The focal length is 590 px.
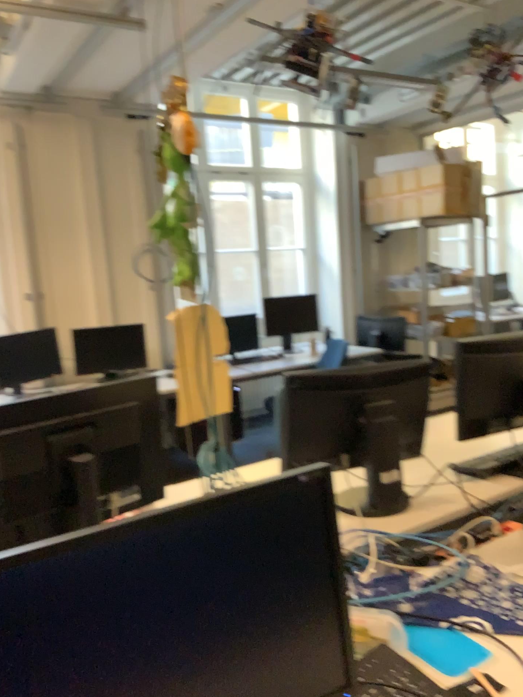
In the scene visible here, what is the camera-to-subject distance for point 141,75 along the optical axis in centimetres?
400

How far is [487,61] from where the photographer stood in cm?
206

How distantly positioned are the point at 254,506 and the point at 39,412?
0.74m

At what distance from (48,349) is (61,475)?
3.10 m

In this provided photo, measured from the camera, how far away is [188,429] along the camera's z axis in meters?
1.48

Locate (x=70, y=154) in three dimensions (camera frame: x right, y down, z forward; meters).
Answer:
(-1.49, -1.51, 4.60)

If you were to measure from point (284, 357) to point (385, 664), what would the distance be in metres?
3.67

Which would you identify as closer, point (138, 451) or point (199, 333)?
point (199, 333)

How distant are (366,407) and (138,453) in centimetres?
71

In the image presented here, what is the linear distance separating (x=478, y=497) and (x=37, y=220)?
3.86 m

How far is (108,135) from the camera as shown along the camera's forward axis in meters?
4.78

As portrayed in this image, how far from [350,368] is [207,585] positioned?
118cm

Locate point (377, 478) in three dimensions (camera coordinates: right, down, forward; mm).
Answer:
(362, 406, 1845)

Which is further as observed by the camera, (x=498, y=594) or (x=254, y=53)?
(x=254, y=53)

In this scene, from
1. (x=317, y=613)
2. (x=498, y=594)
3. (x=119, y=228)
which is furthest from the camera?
(x=119, y=228)

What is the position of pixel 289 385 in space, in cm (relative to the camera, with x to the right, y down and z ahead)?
(9, 11, 182)

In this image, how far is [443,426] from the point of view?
2.52 metres

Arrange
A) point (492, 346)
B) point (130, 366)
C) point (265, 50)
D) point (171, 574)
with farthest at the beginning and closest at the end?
1. point (130, 366)
2. point (265, 50)
3. point (492, 346)
4. point (171, 574)

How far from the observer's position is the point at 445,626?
123 cm

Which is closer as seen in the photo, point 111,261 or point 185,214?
point 185,214

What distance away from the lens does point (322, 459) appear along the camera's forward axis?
1.89 meters

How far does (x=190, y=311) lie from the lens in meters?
1.46

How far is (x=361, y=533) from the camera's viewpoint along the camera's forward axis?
168 centimetres
